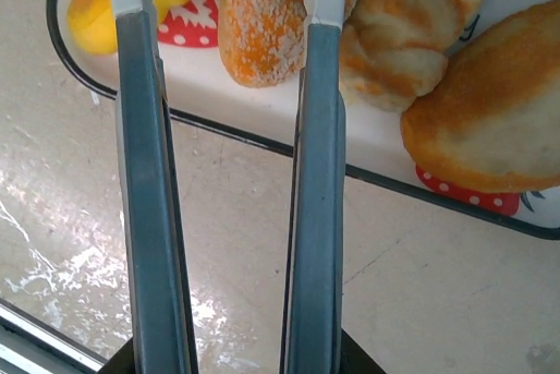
Query: Moving sideways at a steady speed, the pale braided loaf would exit the picture quickest by heading which way, left or right?
Result: right
Query: To keep a napkin apart from the golden bun, which side of the photo, right or left, should it be placed on?
Result: left
Query: Reading the picture downward from its upper edge, which comes last, the golden bun or the pale braided loaf?
Result: the golden bun
Query: Sliding the pale braided loaf straight sideways out of the frame, which way is the longer trip, left or right?
Result: left
Query: In a horizontally flipped copy of this photo, is the sugar-crusted orange roll to the right or left of the golden bun?
Result: right
